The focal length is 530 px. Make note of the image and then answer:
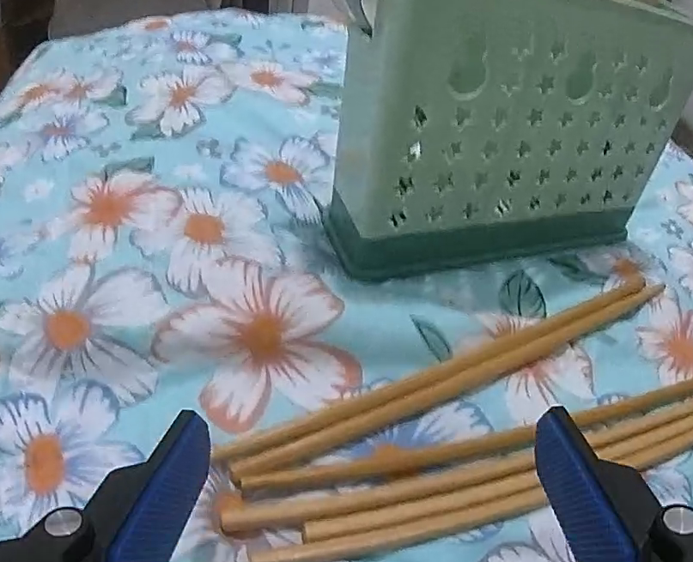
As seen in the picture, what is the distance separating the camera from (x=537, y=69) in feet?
0.623

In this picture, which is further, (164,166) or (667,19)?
(164,166)

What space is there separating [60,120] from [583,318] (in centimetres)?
32.6

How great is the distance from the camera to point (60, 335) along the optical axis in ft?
0.573

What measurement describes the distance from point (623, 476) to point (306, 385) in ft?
0.419

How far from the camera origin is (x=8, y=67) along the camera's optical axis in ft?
3.325

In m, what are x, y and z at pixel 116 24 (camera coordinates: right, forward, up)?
(-0.634, 1.216, 0.695)

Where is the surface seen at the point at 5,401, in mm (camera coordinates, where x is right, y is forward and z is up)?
(-123, 157, -43)

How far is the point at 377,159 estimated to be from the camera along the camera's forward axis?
0.666ft

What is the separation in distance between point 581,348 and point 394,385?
95 mm

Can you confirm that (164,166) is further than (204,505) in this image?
Yes

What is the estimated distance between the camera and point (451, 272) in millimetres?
243

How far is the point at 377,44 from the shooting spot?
17.8 cm

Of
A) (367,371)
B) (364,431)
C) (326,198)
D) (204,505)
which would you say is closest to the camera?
(204,505)

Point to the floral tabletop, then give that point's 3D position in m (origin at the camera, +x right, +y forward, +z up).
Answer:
(70,329), at (-0.103, 0.177, -0.018)

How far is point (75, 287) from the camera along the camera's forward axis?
7.49 inches

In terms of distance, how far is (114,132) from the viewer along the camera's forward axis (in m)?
0.283

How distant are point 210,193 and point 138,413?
0.114 m
